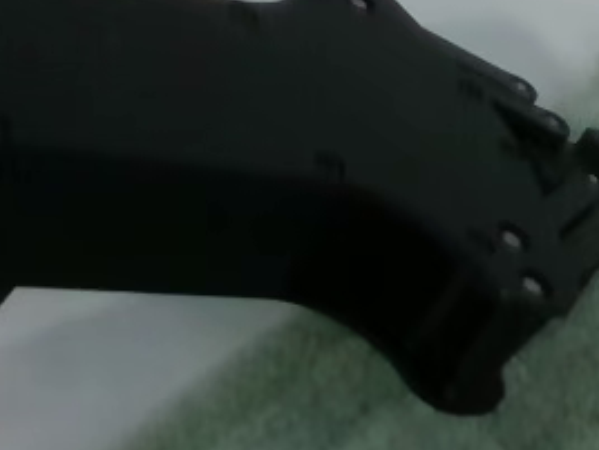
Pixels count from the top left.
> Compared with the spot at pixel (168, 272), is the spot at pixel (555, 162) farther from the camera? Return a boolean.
true
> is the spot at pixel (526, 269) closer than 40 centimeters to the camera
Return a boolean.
true
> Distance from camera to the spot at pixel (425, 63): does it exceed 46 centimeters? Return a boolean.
false
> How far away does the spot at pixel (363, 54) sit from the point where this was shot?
21.8 centimeters
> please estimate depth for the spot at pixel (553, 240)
21.2 centimeters
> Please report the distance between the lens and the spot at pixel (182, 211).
18.6 centimeters
